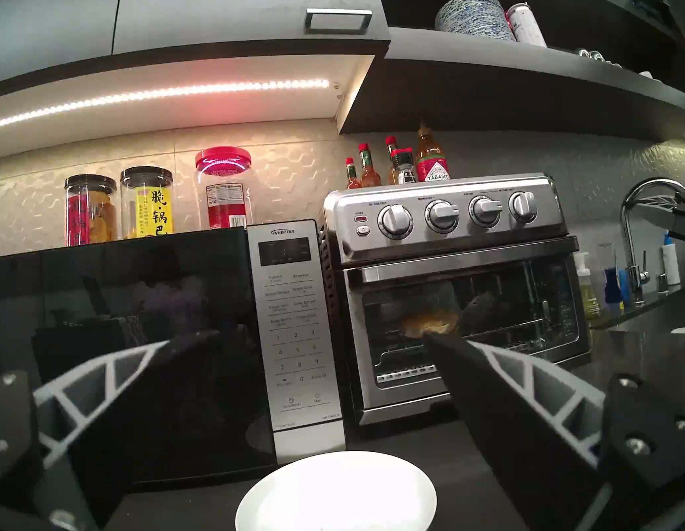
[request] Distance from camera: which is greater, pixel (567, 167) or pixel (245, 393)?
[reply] pixel (567, 167)
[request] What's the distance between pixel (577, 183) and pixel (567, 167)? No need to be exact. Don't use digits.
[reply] six centimetres
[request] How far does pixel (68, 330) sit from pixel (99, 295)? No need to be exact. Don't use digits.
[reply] six centimetres
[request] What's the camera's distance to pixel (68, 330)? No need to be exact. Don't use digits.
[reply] thirty-two centimetres
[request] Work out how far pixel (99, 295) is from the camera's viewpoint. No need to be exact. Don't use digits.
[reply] thirty-three centimetres
